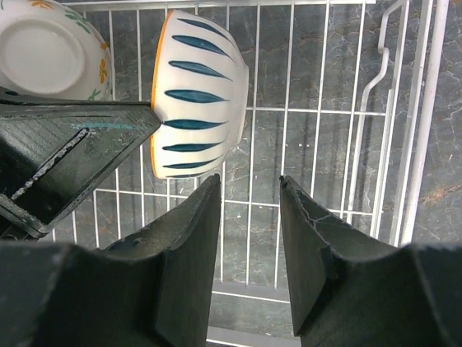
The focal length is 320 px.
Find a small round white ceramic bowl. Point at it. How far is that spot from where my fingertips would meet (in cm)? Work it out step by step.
Where the fingertips would meet: at (249, 186), depth ≈ 14.9 cm
Small round white ceramic bowl: at (199, 95), depth ≈ 17.4 cm
Ahead = object depth - fingertip depth = 17.4 - 14.9 = 2.5 cm
Right of the fingertips ≈ -2.7 cm
Down from the fingertips ≈ -4.7 cm
Distance = √(ahead² + right² + down²) = √(2.5² + (-2.7)² + (-4.7)²) = 6.0 cm
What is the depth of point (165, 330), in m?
0.064
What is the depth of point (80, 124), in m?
0.161
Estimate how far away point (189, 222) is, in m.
0.090
